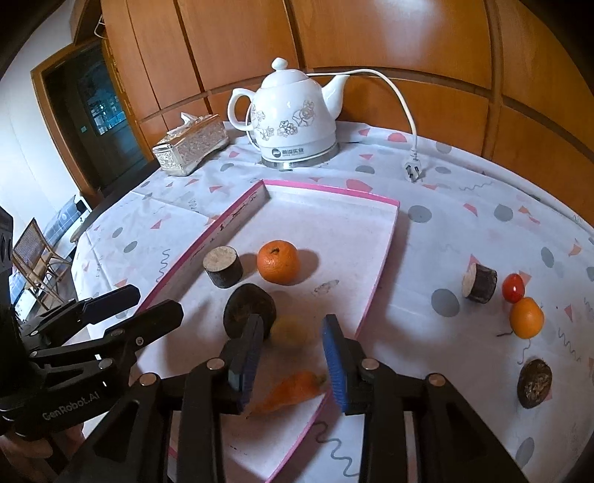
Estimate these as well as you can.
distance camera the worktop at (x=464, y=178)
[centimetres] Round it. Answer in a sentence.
By my estimate, the worktop at (x=464, y=178) is 28 centimeters from the camera.
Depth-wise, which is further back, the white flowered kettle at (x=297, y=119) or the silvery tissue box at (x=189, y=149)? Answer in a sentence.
Of the white flowered kettle at (x=297, y=119) and the silvery tissue box at (x=189, y=149), the one with the larger depth is the silvery tissue box.
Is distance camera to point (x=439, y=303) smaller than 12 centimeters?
Nope.
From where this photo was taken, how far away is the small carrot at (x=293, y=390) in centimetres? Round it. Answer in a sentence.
Measured from the camera, the small carrot at (x=293, y=390) is 13 centimeters away.
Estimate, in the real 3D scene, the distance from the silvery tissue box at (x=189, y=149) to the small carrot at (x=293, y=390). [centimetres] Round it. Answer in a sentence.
A straight line from the silvery tissue box at (x=189, y=149) to the small carrot at (x=293, y=390) would be 52 centimeters long.
